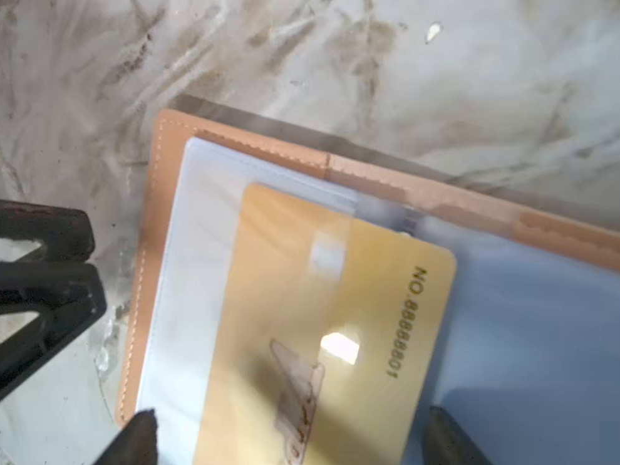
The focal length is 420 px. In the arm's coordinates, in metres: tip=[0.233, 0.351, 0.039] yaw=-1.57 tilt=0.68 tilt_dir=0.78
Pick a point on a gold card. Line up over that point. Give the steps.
Gold card: pixel (322, 315)
Spot straight below the gripper: (312, 413)
Offset right in the image ≈ 0.002 m
Offset up in the image ≈ 0.023 m
Image right, in the arm's axes = (cos(yaw), sin(yaw)) = (cos(-1.57), sin(-1.57)) = (0.001, -1.000)
Image up, in the arm's axes = (-sin(yaw), cos(yaw)) = (1.000, 0.001)
Move = offset right · image right + offset up · image up = 0.002 · (0.001, -1.000) + 0.023 · (1.000, 0.001) = (0.023, -0.002) m
Target = tip + move = (0.233, 0.351) + (0.023, -0.002) = (0.256, 0.349) m
Length of the move = √(0.023² + (-0.002)²) = 0.023 m
Lined up before moving (within 0.02 m)? 0.023 ≥ 0.02, so no
